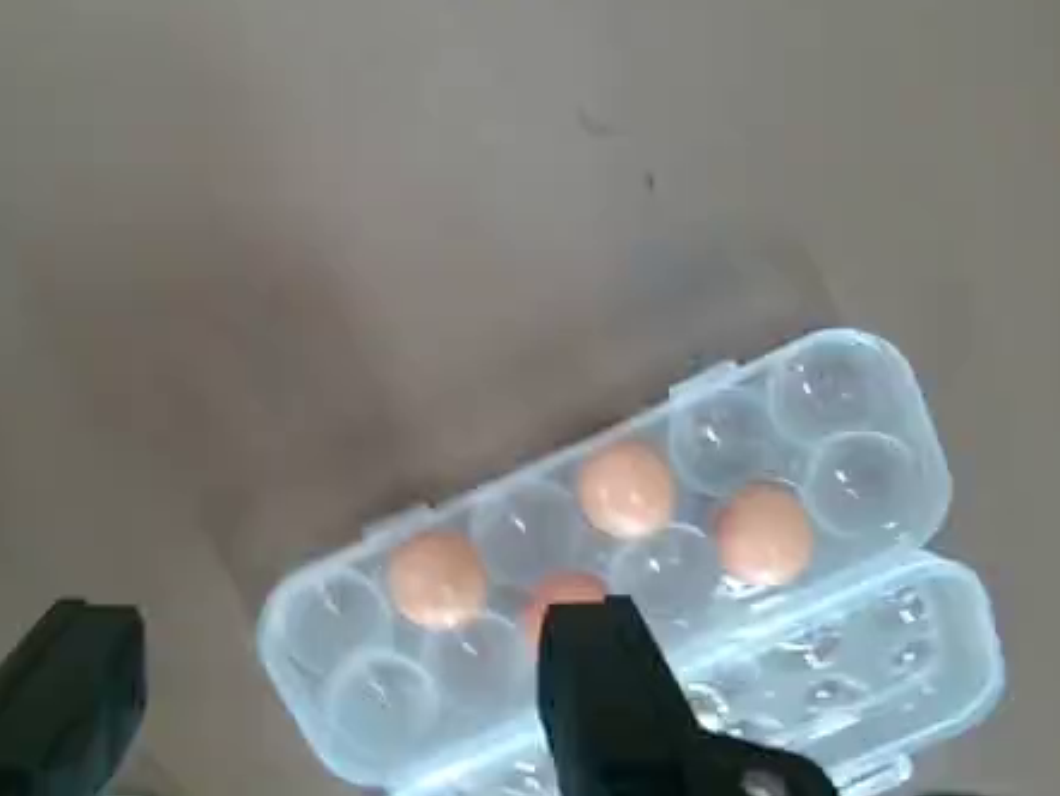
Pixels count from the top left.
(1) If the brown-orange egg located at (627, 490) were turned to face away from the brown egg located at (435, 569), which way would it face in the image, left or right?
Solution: Right
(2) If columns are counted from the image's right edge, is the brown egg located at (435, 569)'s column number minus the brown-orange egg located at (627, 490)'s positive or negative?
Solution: Positive
